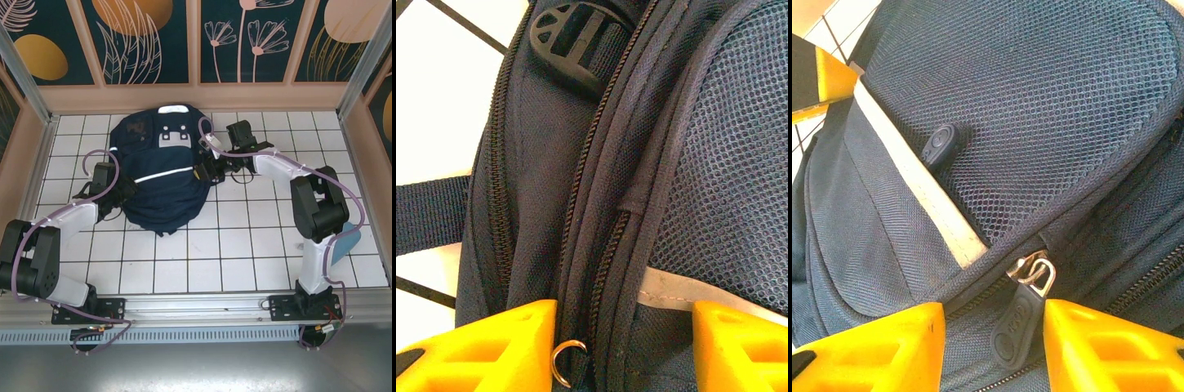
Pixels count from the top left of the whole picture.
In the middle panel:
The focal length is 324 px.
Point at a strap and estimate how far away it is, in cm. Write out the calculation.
Pixel: (410, 216)
Endpoints: (409, 184), (419, 250)
Apparent span = √((419 - 409)² + (250 - 184)²) = 67 px
Actual span ≈ 2.4 cm
Distance = focal length × actual span / apparent span = 324 × 2.4 / 67 = 11.6 cm
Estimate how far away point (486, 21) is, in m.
0.135
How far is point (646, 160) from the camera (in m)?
0.089
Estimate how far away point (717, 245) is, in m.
0.085
